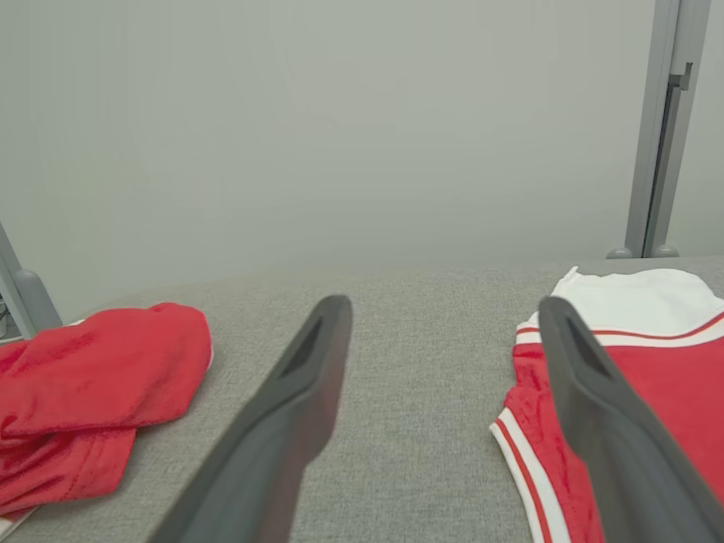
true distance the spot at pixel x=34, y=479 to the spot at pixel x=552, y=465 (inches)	9.6
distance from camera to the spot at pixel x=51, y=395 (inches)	11.3
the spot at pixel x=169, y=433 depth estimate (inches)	11.7
